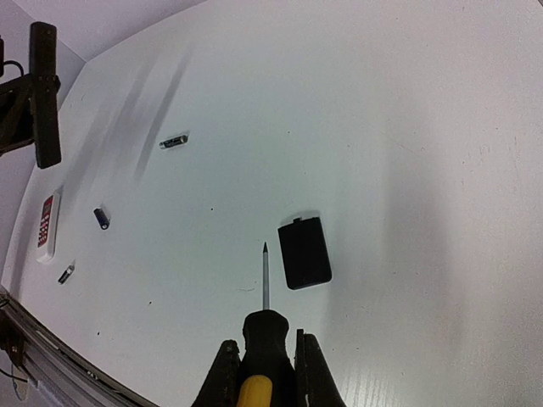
- For this image, is the camera closer to the cover located at (304,252) or not, when compared with the screwdriver located at (265,326)?
A: No B: Yes
- A
- what depth is pixel (240,181) at
A: 59.2 centimeters B: 115.6 centimeters C: 30.3 centimeters D: 225.6 centimeters
- C
- what is distance of pixel (455,313) to the camera
A: 17.9 centimeters B: 8.6 centimeters
- A
- What is the direct line distance between the screwdriver located at (265,326) and the cover located at (304,252)?
A: 7.0 centimeters B: 21.9 centimeters C: 10.2 centimeters D: 14.9 centimeters
- D
- How much distance lies between pixel (240,181) and pixel (94,287), point to point?
A: 13.1 centimeters B: 25.7 centimeters
- B
- What's the range from the camera to pixel (69,226)?
A: 14.9 centimeters B: 25.2 centimeters C: 42.8 centimeters D: 72.6 centimeters
- C
- Range to pixel (265,331)?
A: 19.1 centimeters B: 9.5 centimeters
- B
